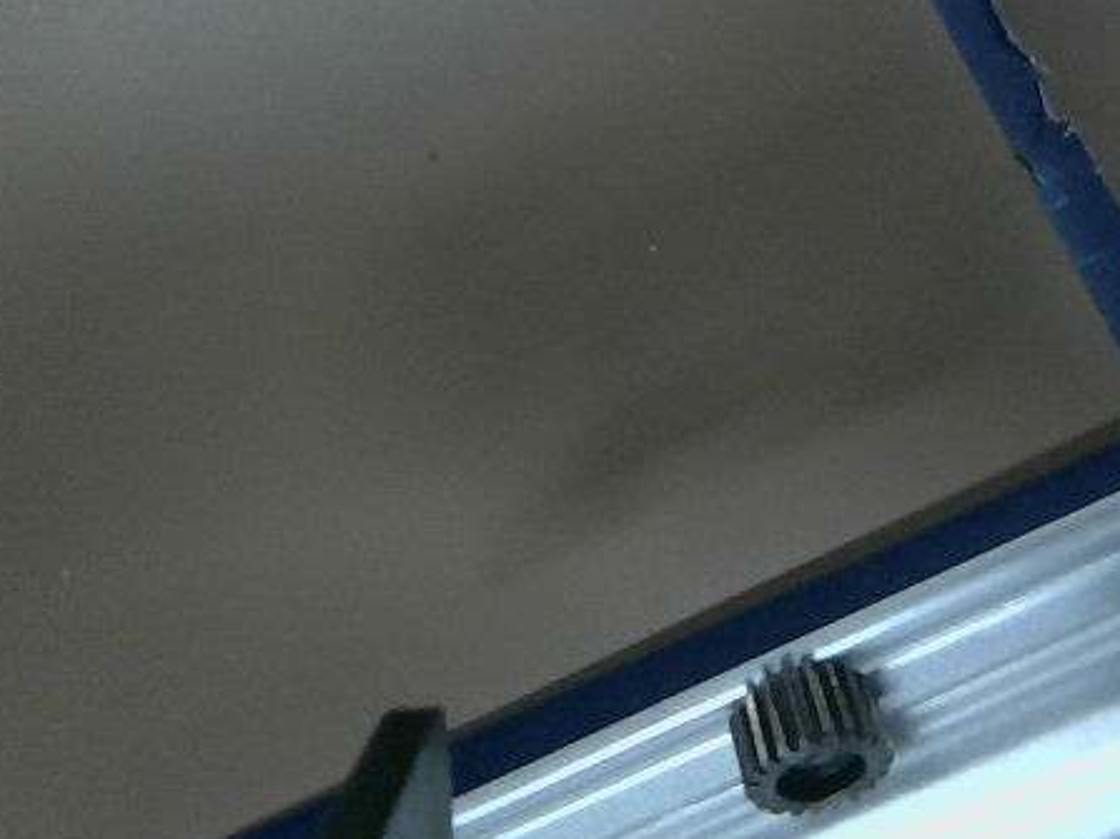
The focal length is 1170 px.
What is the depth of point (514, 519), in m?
0.19
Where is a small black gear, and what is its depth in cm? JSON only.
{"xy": [808, 725], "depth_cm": 15.9}
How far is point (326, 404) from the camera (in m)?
0.20
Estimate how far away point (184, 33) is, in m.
0.22
